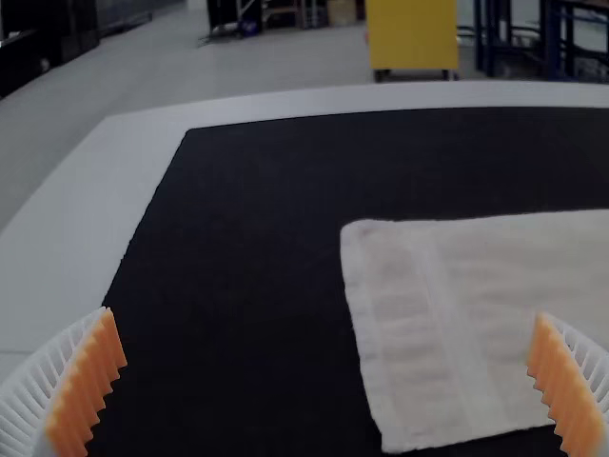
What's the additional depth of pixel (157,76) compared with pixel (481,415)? 437.4 cm
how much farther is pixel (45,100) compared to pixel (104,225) 408.0 cm
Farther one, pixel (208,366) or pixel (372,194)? Pixel (372,194)
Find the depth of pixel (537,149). 68.9 cm
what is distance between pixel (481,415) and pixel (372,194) 33.0 cm
